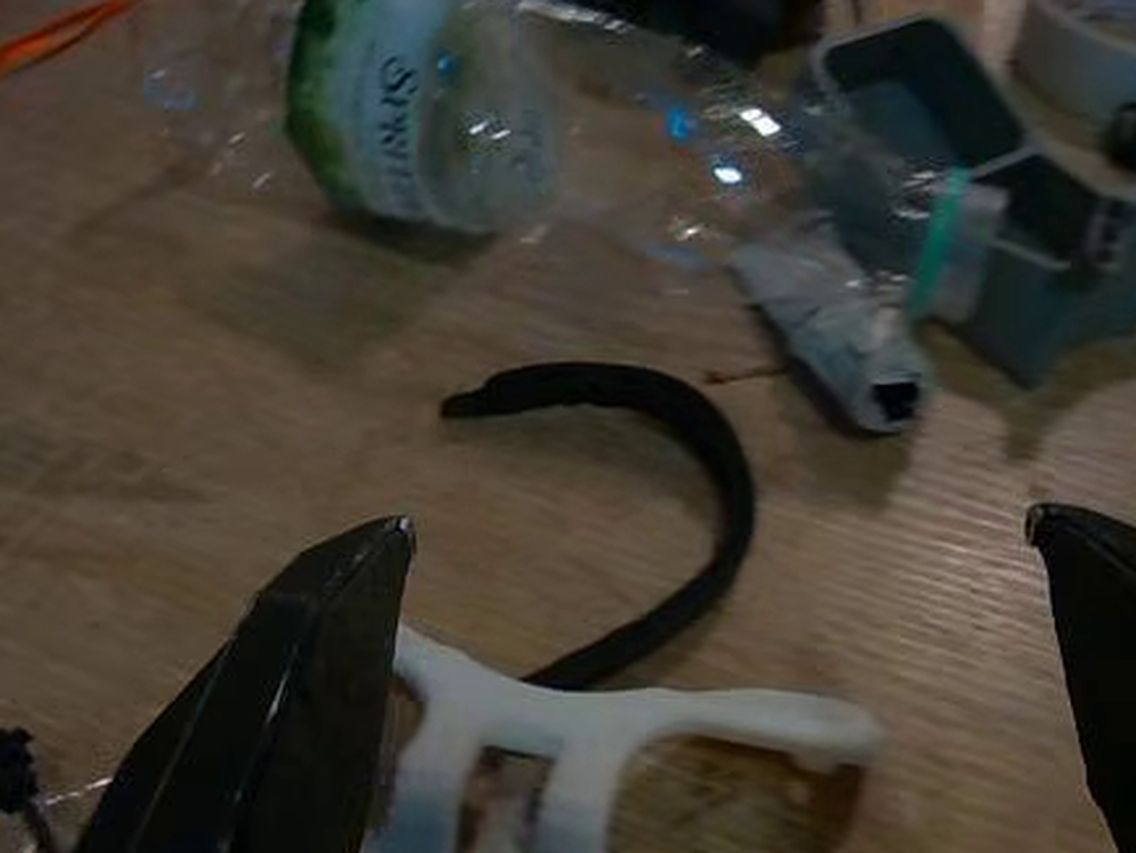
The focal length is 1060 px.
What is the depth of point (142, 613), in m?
0.221
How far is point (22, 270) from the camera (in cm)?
31.2
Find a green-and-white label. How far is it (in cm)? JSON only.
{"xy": [454, 105], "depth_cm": 27.9}
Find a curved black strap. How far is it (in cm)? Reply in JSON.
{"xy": [734, 501], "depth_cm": 24.1}
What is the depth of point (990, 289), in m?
0.273
